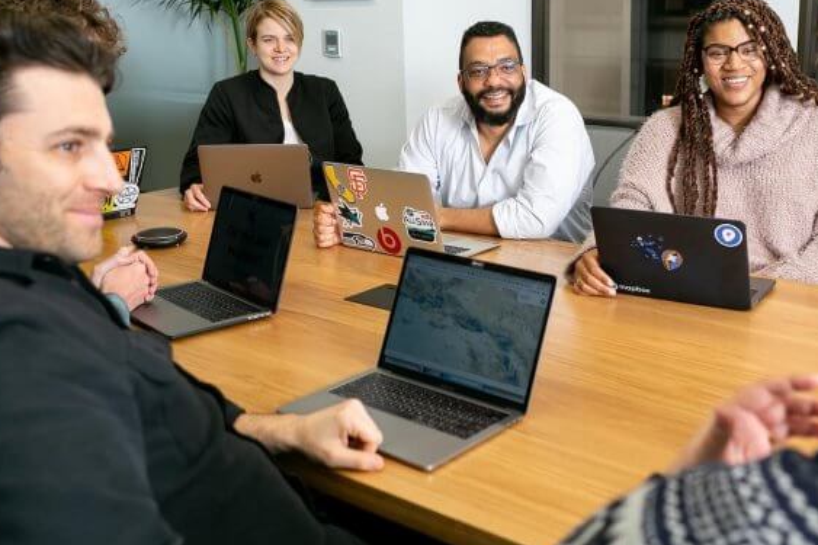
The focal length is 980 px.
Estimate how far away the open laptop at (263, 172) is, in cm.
300.0
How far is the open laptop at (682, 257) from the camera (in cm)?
203.5
